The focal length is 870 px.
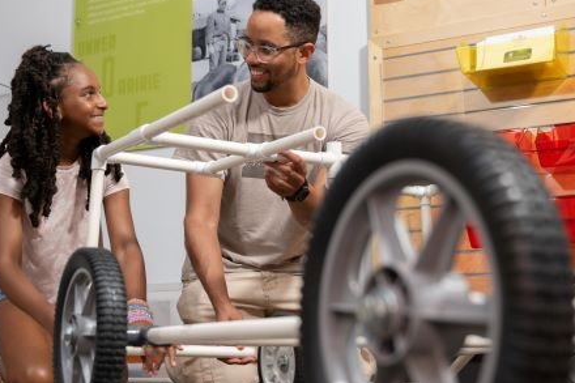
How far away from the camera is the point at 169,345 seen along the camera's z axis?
148 centimetres

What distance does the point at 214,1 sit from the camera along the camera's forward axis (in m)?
2.84

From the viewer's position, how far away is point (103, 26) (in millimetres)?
3040

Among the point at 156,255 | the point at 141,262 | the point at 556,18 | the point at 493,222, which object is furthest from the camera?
the point at 156,255

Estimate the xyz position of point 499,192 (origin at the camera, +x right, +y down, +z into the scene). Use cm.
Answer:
(13, 0, 55)

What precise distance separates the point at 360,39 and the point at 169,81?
68 centimetres

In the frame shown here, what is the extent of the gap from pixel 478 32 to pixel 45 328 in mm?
1389

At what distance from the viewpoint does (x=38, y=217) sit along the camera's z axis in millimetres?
1942

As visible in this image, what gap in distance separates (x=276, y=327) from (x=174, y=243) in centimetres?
183

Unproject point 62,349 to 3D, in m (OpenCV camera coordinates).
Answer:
(-0.35, 0.25, 1.34)

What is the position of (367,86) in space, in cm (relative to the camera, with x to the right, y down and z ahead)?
(23, -30, 253)

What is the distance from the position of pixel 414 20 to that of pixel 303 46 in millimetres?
500

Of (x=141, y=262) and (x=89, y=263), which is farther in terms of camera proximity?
(x=141, y=262)

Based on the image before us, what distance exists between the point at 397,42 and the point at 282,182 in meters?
1.01

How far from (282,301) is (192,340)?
2.98 ft

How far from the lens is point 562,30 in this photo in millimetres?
2261

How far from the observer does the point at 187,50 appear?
287 centimetres

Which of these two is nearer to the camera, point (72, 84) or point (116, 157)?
point (116, 157)

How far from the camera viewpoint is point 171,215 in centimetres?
278

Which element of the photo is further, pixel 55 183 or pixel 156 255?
pixel 156 255

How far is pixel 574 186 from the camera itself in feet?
7.21

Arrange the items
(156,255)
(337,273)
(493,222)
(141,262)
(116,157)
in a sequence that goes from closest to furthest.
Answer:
(493,222)
(337,273)
(116,157)
(141,262)
(156,255)

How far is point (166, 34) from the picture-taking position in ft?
9.58
